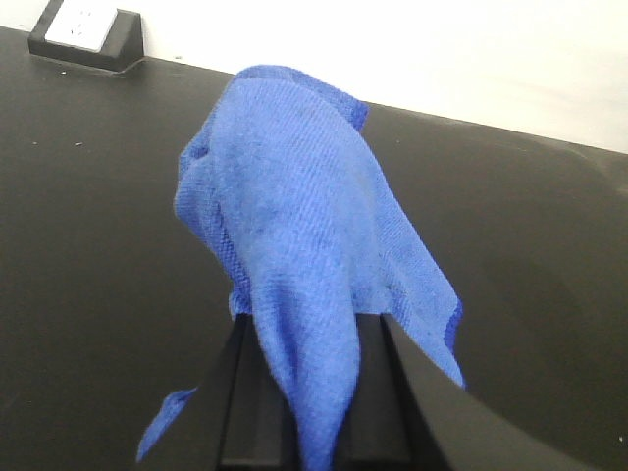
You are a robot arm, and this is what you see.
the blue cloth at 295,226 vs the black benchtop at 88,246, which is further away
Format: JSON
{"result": "black benchtop"}
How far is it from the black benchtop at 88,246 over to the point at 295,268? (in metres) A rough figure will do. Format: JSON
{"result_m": 0.39}
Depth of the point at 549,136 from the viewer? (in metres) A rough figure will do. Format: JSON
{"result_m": 0.81}
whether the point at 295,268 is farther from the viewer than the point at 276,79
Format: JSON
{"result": false}
